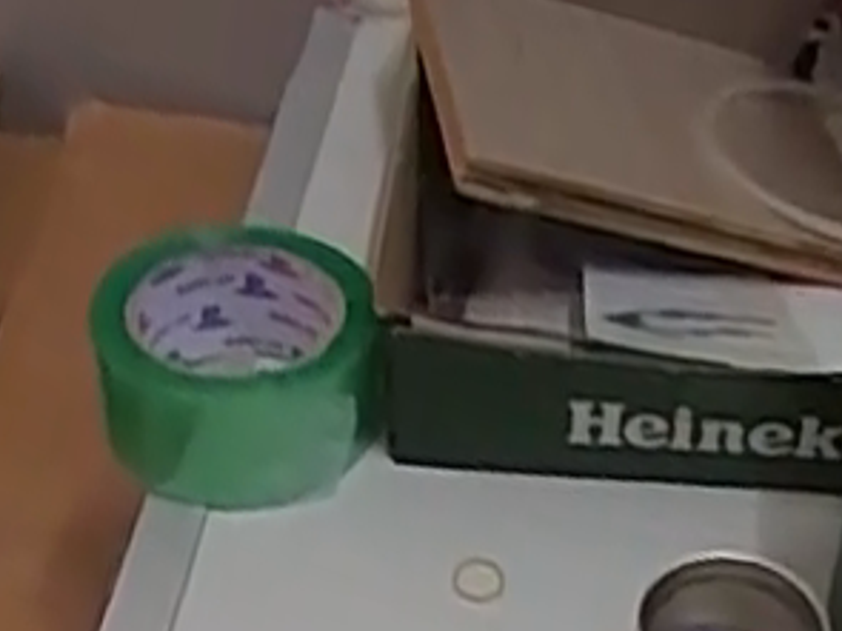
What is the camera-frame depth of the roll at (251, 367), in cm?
65.7
